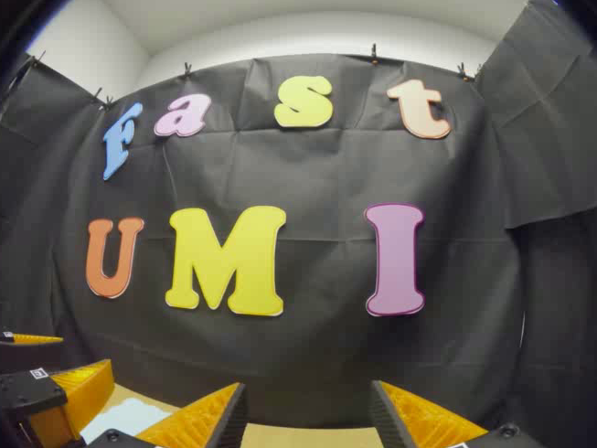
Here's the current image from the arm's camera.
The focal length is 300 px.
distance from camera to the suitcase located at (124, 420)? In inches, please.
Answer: 20.1 in
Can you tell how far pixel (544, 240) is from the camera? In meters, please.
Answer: 0.663 m
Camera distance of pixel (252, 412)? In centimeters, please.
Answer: 64.9 cm
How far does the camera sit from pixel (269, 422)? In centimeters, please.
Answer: 64.0 cm
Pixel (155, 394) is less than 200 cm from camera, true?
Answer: yep
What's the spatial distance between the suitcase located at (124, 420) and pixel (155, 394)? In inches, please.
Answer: 7.5 in
